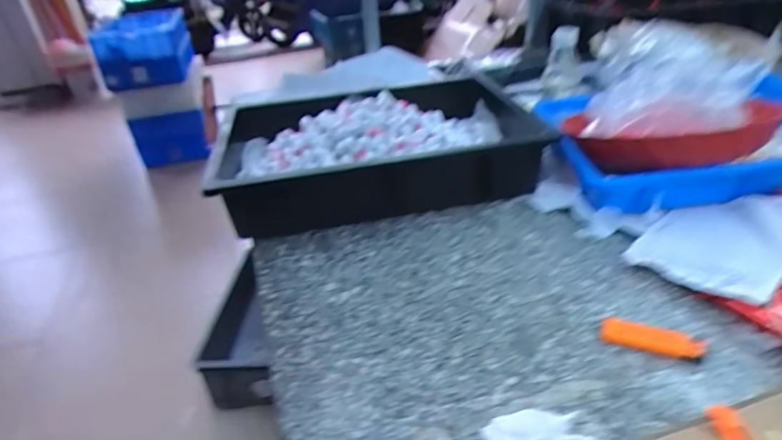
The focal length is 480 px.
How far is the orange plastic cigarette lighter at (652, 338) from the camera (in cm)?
42.9
